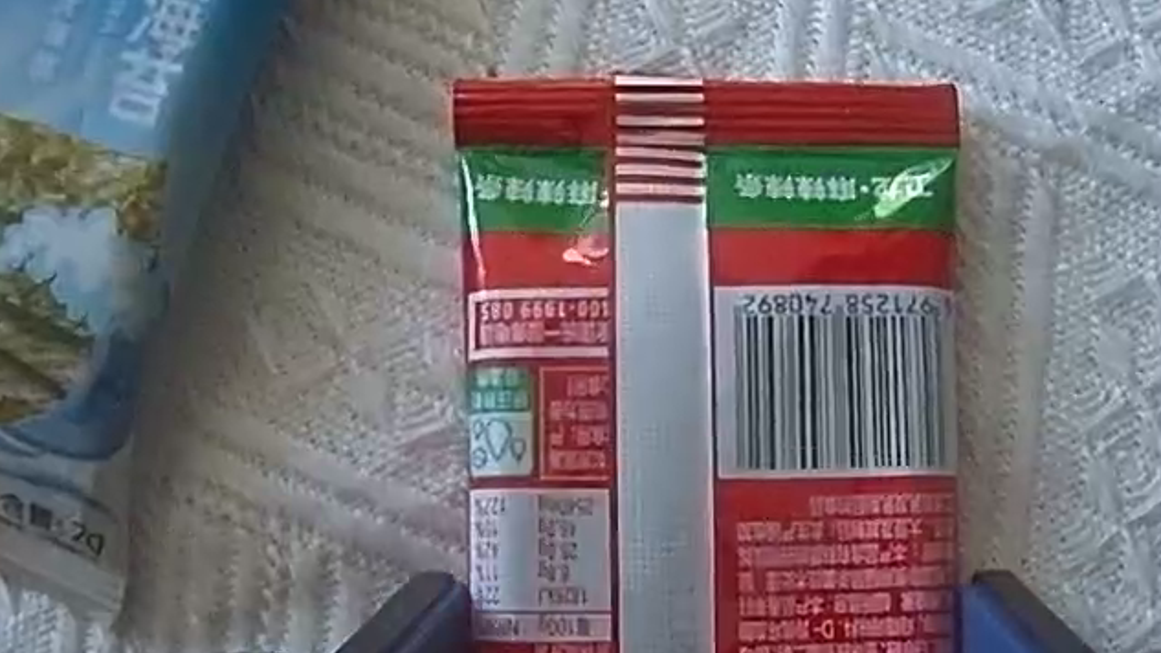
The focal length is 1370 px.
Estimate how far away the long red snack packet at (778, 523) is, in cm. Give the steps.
True size: about 5.4 cm
Edge pixels: (469, 525), (953, 523)
Size in the image = sqrt((953 - 469)^2 + (525 - 523)^2) = 484 px
Depth = focal length * true size / size in the image = 1370 * 5.4 / 484 = 15.3 cm
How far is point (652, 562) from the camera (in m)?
0.15
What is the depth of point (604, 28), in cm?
18.3
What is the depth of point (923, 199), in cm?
16.2
